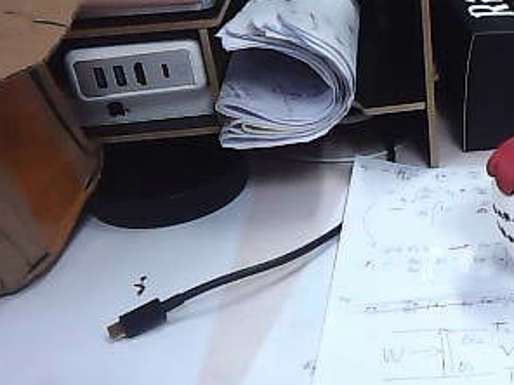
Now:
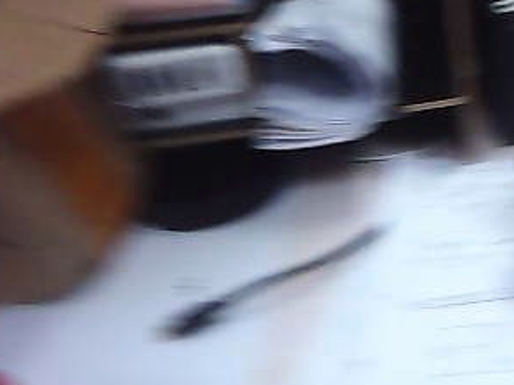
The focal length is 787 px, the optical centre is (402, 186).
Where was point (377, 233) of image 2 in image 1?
[334, 235]
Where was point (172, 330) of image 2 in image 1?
[119, 330]
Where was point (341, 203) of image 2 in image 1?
[299, 205]
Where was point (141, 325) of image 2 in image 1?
[87, 323]
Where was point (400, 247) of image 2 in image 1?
[356, 249]
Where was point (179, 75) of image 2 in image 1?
[139, 70]
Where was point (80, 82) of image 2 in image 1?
[38, 74]
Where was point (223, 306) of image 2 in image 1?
[173, 305]
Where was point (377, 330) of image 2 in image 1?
[331, 332]
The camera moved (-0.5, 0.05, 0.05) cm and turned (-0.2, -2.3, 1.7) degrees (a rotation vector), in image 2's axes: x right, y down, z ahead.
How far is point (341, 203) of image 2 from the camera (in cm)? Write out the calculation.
Same point in image 1: (299, 205)
Lens distortion: small
With the camera's turn undone = (299, 205) rotated by (0.2, 2.3, -1.7) degrees = (332, 205)
Parallax in x = 332 - 341 = -9 px, too small to triangulate
Estimated depth: about 47.4 cm
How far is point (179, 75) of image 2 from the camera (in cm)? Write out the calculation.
Same point in image 1: (139, 70)
Lens distortion: small
With the camera's turn undone = (139, 70) rotated by (0.2, 2.3, -1.7) degrees = (170, 76)
Parallax in x = 170 - 179 = -9 px, too small to triangulate
Estimated depth: about 46.6 cm
